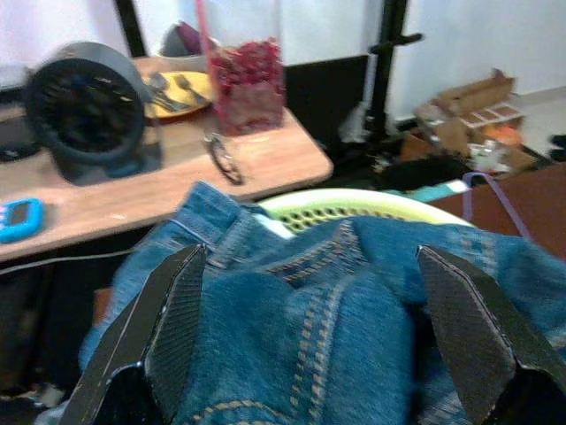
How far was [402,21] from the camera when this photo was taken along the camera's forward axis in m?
1.218

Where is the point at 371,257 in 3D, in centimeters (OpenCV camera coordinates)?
(4.8, 2.8, 19.6)

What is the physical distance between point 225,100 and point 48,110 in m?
0.251

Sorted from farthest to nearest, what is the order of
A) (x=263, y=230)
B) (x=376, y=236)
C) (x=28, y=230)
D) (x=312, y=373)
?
(x=28, y=230), (x=263, y=230), (x=376, y=236), (x=312, y=373)

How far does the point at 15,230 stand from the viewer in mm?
451

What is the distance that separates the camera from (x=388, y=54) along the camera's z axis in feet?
4.145

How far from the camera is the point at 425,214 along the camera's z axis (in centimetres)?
32.4

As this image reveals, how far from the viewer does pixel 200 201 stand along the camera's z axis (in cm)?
30.2

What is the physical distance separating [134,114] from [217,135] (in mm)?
145

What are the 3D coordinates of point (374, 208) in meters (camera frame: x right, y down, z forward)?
(0.086, 0.001, 0.338)

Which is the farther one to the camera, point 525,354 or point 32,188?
point 32,188

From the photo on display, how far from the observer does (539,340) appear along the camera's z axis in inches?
2.71

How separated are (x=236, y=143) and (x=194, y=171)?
0.308 feet

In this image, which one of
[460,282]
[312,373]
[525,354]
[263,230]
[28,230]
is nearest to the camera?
[525,354]

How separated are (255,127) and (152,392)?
0.581 m

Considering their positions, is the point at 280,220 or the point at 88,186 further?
the point at 88,186

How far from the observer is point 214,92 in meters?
0.593

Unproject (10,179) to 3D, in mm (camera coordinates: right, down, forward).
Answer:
(-436, -44, 563)

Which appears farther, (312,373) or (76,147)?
(76,147)

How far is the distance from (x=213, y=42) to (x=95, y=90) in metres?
0.183

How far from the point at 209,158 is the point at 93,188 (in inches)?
7.04

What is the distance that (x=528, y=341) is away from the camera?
68 mm

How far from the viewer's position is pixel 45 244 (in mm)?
459
